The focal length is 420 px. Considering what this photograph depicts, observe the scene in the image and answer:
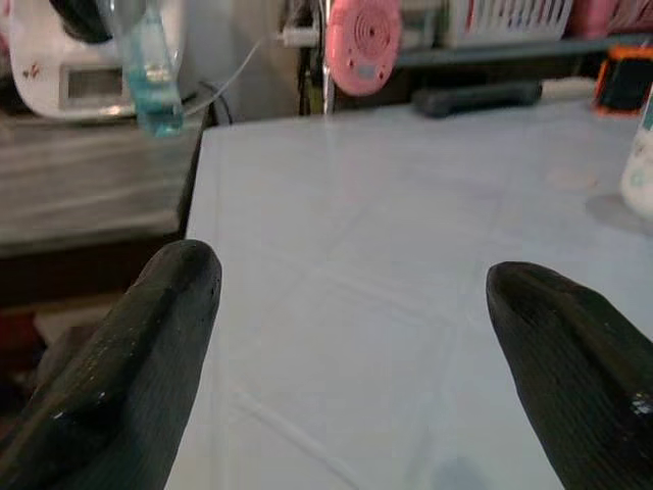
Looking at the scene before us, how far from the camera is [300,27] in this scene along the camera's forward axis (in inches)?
29.33

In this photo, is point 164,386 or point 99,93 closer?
point 164,386

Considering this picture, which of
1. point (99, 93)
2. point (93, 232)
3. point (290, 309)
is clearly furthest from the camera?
point (99, 93)

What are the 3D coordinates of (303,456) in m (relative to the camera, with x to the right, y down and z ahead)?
(-0.011, 0.088, 0.170)

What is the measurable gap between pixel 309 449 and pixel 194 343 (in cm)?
11.4

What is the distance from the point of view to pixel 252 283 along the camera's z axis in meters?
0.283

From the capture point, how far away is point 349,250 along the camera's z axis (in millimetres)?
313

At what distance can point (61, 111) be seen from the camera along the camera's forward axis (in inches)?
27.06

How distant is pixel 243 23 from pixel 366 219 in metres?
0.782

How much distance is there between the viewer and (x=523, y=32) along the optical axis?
0.678m

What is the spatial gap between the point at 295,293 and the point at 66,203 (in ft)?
1.022

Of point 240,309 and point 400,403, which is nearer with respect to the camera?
point 400,403

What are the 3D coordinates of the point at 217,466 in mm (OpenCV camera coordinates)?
(-46, 91, 169)

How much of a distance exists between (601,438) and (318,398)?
0.147m

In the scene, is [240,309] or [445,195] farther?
[445,195]

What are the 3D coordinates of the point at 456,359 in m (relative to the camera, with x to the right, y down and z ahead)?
(0.065, 0.059, 0.211)

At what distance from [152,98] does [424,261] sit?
1.653 ft

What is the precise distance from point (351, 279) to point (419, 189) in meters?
0.163

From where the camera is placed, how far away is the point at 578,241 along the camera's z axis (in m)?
0.303

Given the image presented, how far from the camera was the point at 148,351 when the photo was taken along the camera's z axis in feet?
0.203

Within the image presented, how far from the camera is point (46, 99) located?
69.0cm

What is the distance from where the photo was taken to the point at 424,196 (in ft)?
1.276

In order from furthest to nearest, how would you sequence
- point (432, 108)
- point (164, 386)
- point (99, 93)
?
point (99, 93), point (432, 108), point (164, 386)
